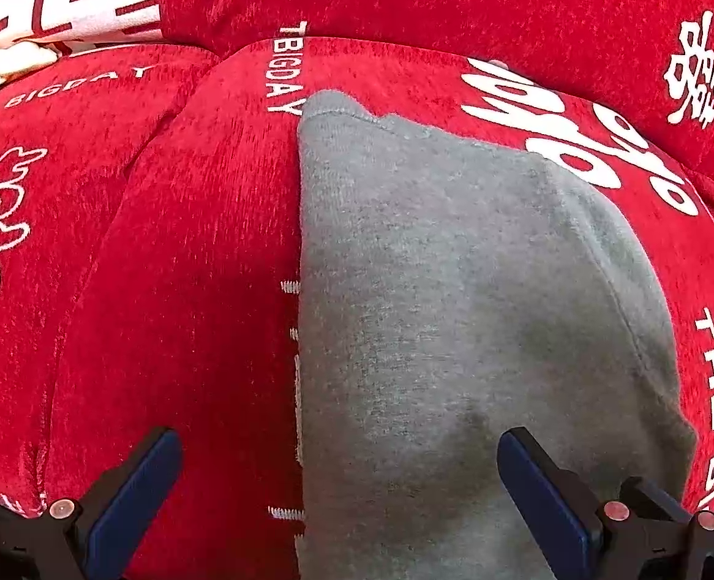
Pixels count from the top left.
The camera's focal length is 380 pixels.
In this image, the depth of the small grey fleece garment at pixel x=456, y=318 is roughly 0.145 metres.
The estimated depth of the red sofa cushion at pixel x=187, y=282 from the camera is 0.189 metres.
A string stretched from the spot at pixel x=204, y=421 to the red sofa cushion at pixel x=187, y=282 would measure 0.075 metres.
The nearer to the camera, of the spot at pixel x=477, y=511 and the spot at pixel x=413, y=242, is the spot at pixel x=477, y=511.
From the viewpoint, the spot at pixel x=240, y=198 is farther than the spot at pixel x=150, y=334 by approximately 0.042 metres.
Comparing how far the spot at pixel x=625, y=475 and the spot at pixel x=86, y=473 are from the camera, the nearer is the spot at pixel x=625, y=475.
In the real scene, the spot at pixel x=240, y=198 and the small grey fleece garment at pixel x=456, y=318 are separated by 0.147 metres, point to point.
